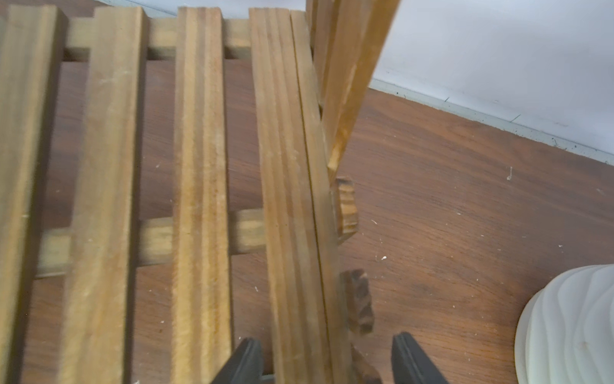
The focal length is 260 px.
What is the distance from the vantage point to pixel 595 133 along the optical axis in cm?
31.9

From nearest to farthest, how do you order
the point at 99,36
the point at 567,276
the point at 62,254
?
the point at 62,254 → the point at 99,36 → the point at 567,276

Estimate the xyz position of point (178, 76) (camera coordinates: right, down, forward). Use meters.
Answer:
(-0.060, -0.050, 0.124)

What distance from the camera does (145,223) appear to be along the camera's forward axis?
0.359ft

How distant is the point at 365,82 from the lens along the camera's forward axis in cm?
7.1

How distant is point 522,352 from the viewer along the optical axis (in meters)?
0.237

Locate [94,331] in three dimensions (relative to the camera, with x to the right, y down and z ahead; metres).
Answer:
(-0.076, 0.047, 0.093)

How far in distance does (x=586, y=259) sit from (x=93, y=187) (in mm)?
461

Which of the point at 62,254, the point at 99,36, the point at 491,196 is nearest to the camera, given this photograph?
the point at 62,254

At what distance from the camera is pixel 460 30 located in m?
0.252

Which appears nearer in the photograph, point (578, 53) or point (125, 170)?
point (125, 170)

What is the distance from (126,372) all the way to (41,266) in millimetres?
50

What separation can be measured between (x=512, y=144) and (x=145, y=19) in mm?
398

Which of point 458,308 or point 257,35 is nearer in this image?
point 257,35

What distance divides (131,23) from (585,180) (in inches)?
19.19

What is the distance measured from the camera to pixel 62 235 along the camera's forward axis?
0.338 ft

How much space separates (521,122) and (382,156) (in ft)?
0.657

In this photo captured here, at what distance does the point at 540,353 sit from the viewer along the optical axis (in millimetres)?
212

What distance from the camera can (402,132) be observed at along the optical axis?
32.0 cm

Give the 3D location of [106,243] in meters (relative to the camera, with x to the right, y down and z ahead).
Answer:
(-0.077, 0.019, 0.101)

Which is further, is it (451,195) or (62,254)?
(451,195)

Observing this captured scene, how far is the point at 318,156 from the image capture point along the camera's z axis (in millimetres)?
117

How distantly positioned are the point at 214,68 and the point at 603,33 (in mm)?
328
